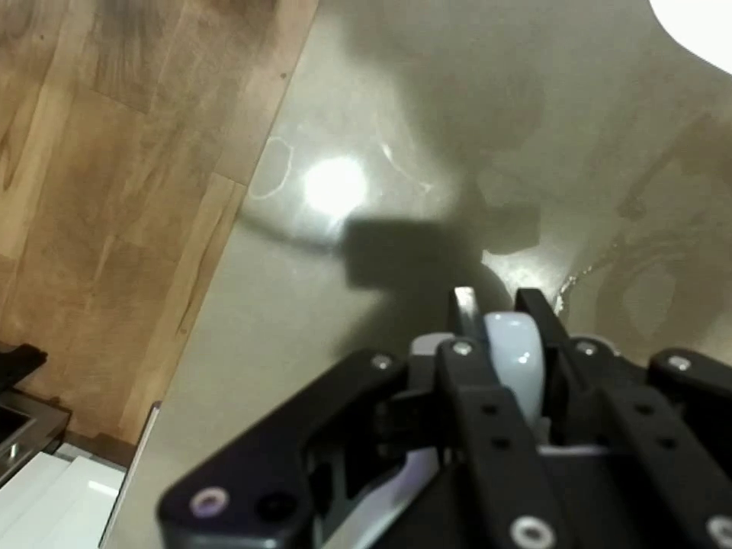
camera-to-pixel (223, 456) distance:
9.4 centimeters
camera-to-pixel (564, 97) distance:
20.2 centimeters
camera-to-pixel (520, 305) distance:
15.8 centimeters
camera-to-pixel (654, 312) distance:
22.2 centimeters
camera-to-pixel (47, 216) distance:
114.7 centimeters
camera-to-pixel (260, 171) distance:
21.7 centimeters
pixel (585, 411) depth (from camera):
10.6 centimeters
